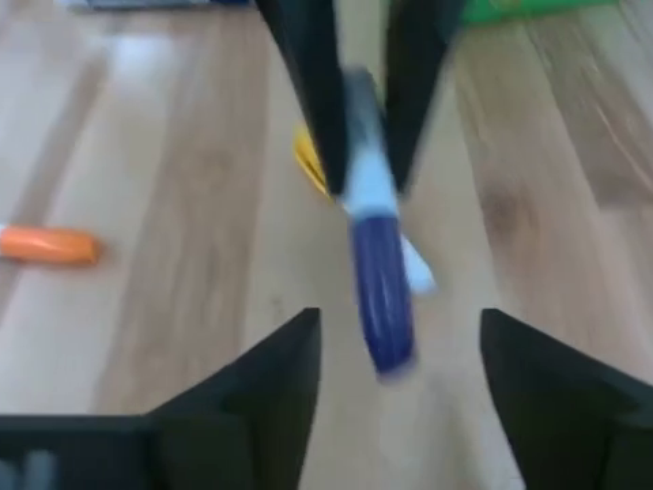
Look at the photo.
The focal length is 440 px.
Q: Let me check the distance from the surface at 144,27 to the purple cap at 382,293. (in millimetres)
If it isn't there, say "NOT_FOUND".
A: 245
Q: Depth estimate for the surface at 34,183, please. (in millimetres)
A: 202
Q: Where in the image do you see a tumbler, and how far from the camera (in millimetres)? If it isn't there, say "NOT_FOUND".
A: NOT_FOUND
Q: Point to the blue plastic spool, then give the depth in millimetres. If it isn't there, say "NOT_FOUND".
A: NOT_FOUND
